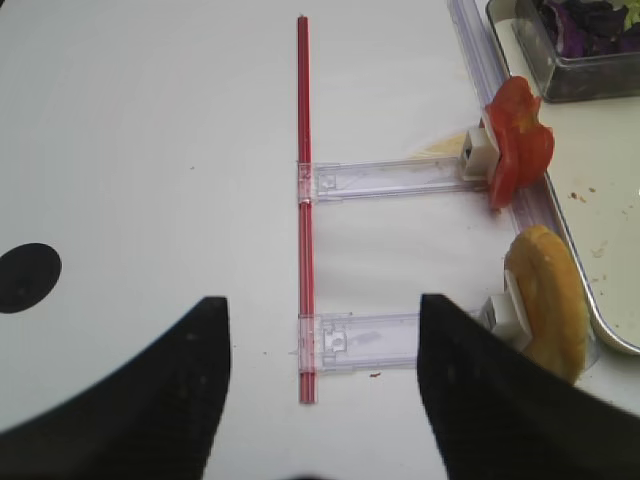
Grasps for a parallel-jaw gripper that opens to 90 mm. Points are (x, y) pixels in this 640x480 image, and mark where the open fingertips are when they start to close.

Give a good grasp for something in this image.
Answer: [[440, 149], [561, 149]]

